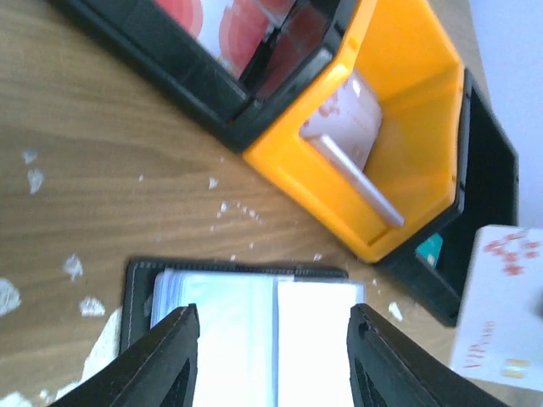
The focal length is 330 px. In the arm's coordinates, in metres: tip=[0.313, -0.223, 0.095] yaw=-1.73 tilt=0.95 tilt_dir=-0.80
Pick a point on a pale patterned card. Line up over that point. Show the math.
Pale patterned card: pixel (498, 342)
Going straight down, the gripper lands at: (158, 315)
Error right in the picture: about 0.125 m
Error up in the picture: about -0.014 m
Picture right, in the arm's axes = (cos(yaw), sin(yaw)) = (cos(-1.73), sin(-1.73)) = (-0.159, -0.987)
Picture up, in the arm's axes = (-sin(yaw), cos(yaw)) = (0.987, -0.159)
Move = error right * picture right + error up * picture up = 0.125 * (-0.159, -0.987) + (-0.014) * (0.987, -0.159) = (-0.034, -0.121) m
New position = tip + move = (0.313, -0.223) + (-0.034, -0.121) = (0.279, -0.344) m
Length of the move = sqrt((-0.034)^2 + (-0.121)^2) = 0.126 m
Lined up before the move (within 0.02 m)? 0.126 >= 0.02, so no
